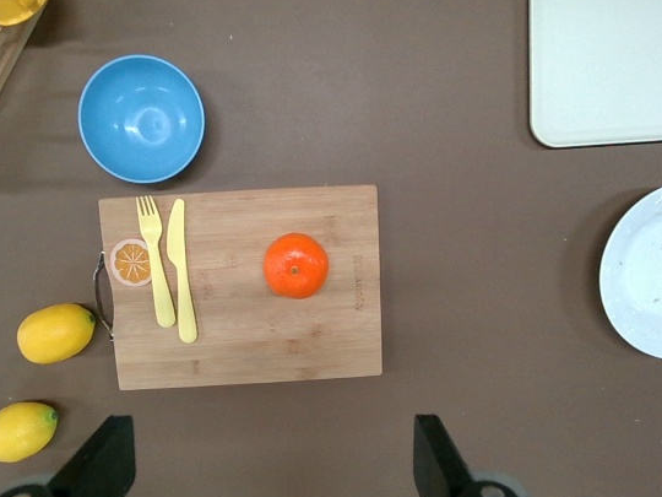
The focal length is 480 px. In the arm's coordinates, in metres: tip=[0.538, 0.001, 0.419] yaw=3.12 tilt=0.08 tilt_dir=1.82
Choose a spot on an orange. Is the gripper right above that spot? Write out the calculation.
Orange: pixel (294, 259)
Going straight down, the gripper lands at: (289, 249)
Offset right in the image ≈ 0.005 m
Offset up in the image ≈ -0.011 m
Image right, in the arm's axes = (cos(yaw), sin(yaw)) = (cos(3.12), sin(3.12)) = (-1.000, 0.022)
Image up, in the arm's axes = (-sin(yaw), cos(yaw)) = (-0.022, -1.000)
Move = offset right × image right + offset up × image up = 0.005 × (-1.000, 0.022) + (-0.011) × (-0.022, -1.000) = (-0.005, 0.011) m
New position = tip + move = (0.538, 0.001) + (-0.005, 0.011) = (0.533, 0.012) m
Distance to move = √((-0.005)² + 0.011²) = 0.012 m
Lined up (within 0.02 m)? 0.012 < 0.02, so yes
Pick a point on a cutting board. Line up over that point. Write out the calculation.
Cutting board: pixel (259, 338)
Going straight down, the gripper lands at: (289, 249)
Offset right in the image ≈ -0.040 m
Offset up in the image ≈ -0.118 m
Image right, in the arm's axes = (cos(yaw), sin(yaw)) = (cos(3.12), sin(3.12)) = (-1.000, 0.022)
Image up, in the arm's axes = (-sin(yaw), cos(yaw)) = (-0.022, -1.000)
Move = offset right × image right + offset up × image up = -0.040 × (-1.000, 0.022) + (-0.118) × (-0.022, -1.000) = (0.043, 0.117) m
New position = tip + move = (0.538, 0.001) + (0.043, 0.117) = (0.581, 0.118) m
Distance to move = √(0.043² + 0.117²) = 0.125 m
Already lined up (within 0.02 m)? 0.125 ≥ 0.02, so no
